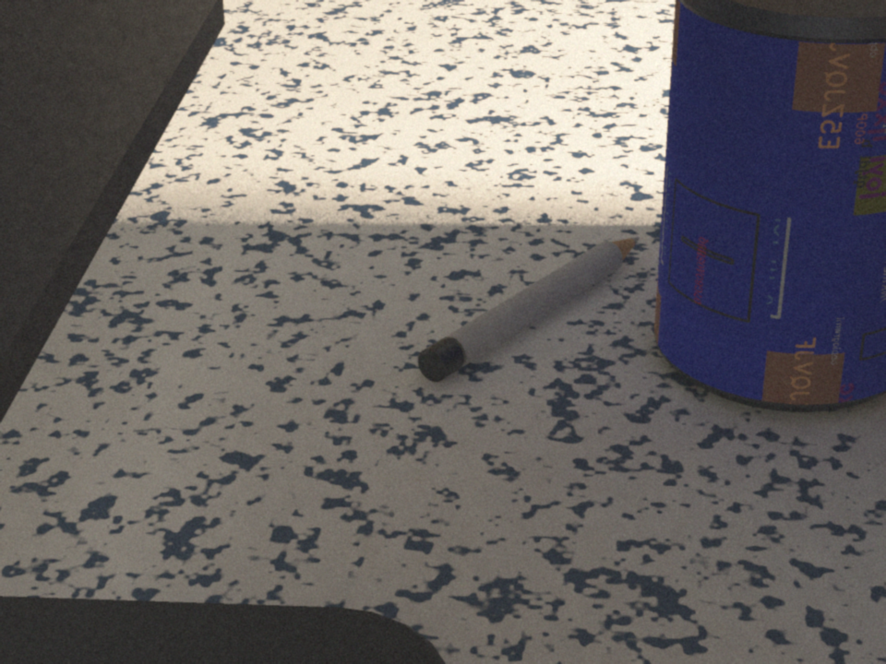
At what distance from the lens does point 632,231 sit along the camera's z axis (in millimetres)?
534

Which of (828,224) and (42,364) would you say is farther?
(42,364)

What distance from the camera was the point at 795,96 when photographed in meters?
0.388

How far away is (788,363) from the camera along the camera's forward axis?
42.3 centimetres

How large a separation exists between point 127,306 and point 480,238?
118 mm

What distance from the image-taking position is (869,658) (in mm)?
347

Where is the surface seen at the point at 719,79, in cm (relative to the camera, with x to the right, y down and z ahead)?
(6.8, -6.2, 39.8)

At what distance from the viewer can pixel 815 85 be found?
0.386 metres

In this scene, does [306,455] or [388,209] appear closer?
[306,455]

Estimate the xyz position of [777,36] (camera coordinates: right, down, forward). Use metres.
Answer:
(0.080, -0.070, 0.383)

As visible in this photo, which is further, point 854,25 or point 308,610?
point 854,25

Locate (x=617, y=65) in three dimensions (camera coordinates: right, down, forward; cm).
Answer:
(7.3, -11.1, 67.3)

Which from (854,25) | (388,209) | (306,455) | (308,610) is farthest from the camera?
(388,209)

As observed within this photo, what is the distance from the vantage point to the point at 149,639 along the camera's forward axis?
0.339 meters

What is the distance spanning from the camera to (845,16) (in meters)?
0.382

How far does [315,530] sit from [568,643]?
2.83 inches

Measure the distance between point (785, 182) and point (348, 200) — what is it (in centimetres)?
19.7

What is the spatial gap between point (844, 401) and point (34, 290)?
22.3cm

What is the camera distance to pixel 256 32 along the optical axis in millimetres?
714

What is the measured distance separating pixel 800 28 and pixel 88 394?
213mm

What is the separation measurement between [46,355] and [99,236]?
0.394ft

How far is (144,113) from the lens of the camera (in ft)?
1.280

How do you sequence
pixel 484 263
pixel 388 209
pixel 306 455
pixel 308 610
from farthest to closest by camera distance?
pixel 388 209
pixel 484 263
pixel 306 455
pixel 308 610
